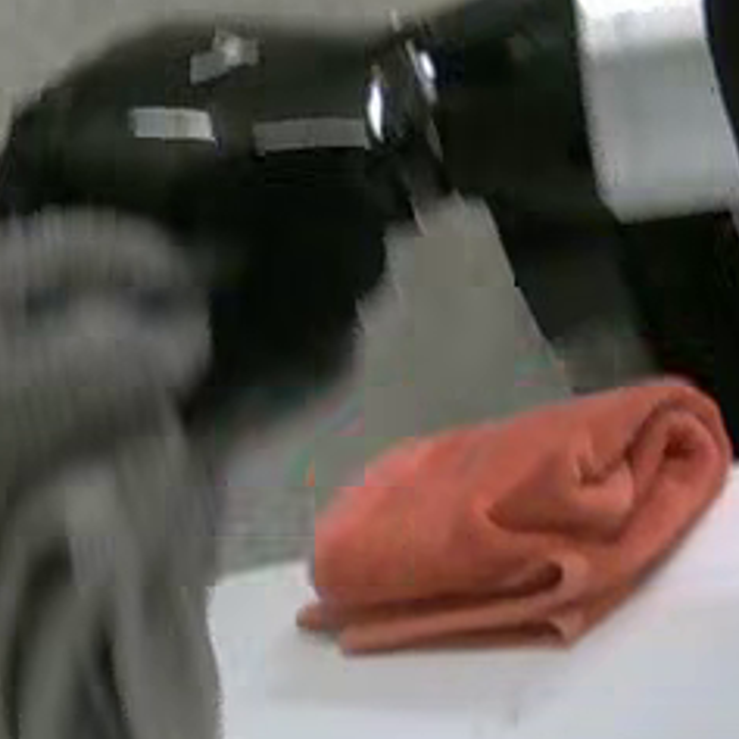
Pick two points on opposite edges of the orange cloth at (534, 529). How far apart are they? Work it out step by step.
Real span: about 23.0 cm
Endpoints: (316, 587), (726, 479)
Span in the image = sqrt((726 - 316)^2 + (587 - 479)^2) = 424 px
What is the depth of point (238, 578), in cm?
91.4
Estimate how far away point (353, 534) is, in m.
0.693
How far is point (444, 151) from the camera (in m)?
0.326
